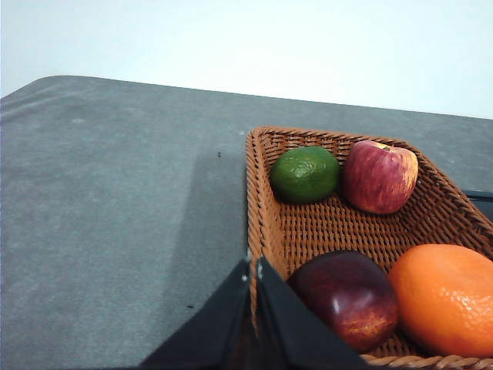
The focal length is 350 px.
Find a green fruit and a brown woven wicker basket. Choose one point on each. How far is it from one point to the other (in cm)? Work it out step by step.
Green fruit: at (305, 173), depth ≈ 33.9 cm
Brown woven wicker basket: at (290, 234), depth ≈ 32.5 cm
Gap across the image ≈ 6.0 cm
Depth gap = 33.9 − 32.5 = 1.4 cm
Straight-line distance = √(gap across the image² + depth gap²) = √(6.0² + 1.4²) = 6.2 cm
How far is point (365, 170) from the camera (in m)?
0.339
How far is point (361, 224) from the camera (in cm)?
35.1
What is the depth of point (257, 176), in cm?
30.2
